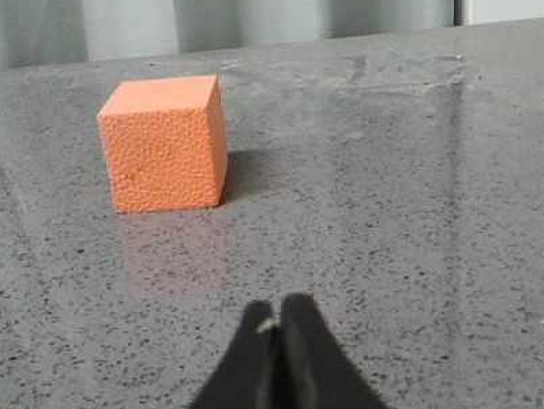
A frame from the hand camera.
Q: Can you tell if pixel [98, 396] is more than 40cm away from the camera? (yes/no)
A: No
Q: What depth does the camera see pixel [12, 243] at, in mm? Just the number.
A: 364
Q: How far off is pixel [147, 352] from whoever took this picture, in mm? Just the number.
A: 270
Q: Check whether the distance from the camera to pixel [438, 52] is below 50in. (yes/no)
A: Yes
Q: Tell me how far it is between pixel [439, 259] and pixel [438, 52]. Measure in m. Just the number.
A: 0.378
